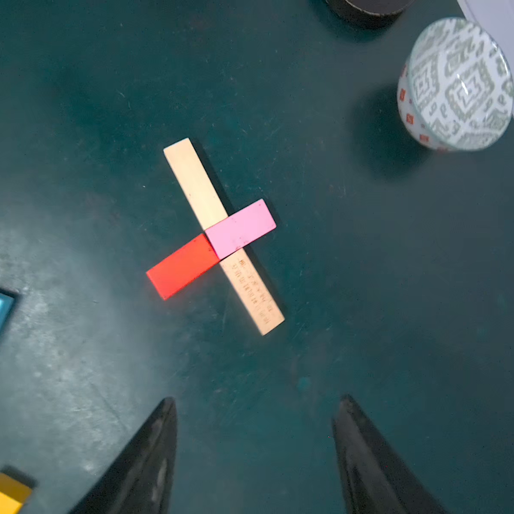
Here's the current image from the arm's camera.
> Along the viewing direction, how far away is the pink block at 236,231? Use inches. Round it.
The camera sees the pink block at 236,231 at a depth of 11 inches.
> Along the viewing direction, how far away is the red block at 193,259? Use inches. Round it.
The camera sees the red block at 193,259 at a depth of 10 inches.
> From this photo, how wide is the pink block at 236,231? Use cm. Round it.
The breadth of the pink block at 236,231 is about 3 centimeters.
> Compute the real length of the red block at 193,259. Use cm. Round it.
Measured along its longest side, the red block at 193,259 is about 6 centimeters.
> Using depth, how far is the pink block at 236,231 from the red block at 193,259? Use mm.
The pink block at 236,231 and the red block at 193,259 are 47 millimeters apart.
